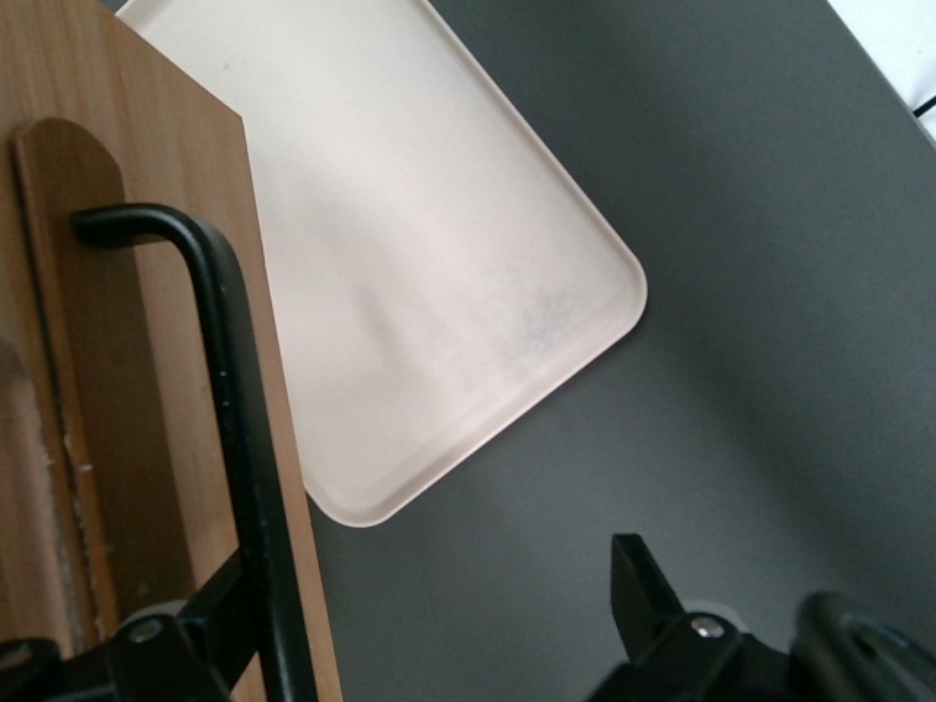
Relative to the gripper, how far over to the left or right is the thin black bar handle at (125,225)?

Left by 6.8 centimetres.

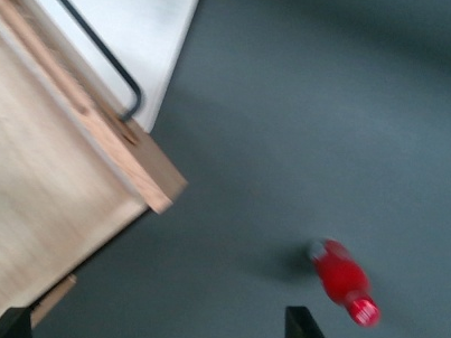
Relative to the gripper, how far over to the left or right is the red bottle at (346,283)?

Right by 19.1 centimetres.

